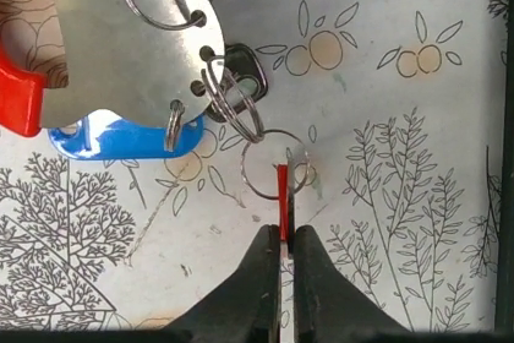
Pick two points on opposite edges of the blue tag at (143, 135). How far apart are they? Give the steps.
True size ≈ 4.7 cm
Endpoints: (49, 135), (201, 135)
Apparent size = 201 - 49 = 152 px
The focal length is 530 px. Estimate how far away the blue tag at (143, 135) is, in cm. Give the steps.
Depth = focal length · true size / apparent size = 530 · 4.7 / 152 = 16.4 cm
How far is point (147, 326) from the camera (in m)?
0.19
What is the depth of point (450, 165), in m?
0.20
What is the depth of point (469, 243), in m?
0.20
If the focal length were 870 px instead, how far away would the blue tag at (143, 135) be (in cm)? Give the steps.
Depth = focal length · true size / apparent size = 870 · 4.7 / 152 = 26.9 cm
